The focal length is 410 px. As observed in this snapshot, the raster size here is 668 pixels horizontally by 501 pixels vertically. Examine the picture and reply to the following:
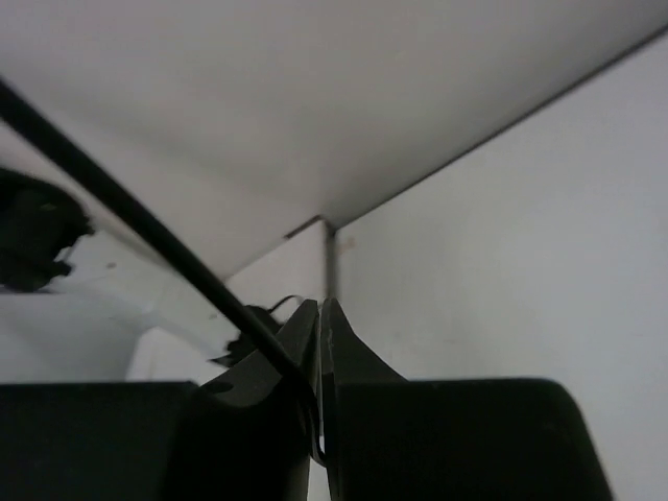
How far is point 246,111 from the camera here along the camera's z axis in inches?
24.81

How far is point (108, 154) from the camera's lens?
662mm

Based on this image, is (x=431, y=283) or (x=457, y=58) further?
(x=457, y=58)

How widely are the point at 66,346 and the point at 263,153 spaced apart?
0.850 meters

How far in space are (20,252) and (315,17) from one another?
0.440 metres

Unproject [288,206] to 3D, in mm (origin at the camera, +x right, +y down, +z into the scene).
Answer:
(-88, -88, 771)

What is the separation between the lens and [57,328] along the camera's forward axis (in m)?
1.049

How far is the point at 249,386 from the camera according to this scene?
0.072 metres

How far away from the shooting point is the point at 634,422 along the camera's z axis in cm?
32.2

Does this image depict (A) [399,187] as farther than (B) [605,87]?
Yes

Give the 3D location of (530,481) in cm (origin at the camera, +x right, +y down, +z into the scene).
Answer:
(1.4, 1.6, 2.9)

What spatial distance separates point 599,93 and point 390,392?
62.4 cm

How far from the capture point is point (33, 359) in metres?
1.136

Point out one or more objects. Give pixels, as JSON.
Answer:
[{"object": "cord", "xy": [126, 209]}]

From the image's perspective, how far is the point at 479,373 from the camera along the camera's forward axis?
425 millimetres

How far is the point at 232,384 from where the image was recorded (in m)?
0.074

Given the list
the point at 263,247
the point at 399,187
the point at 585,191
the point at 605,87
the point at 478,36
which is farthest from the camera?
the point at 263,247

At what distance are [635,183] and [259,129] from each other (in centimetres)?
50.5
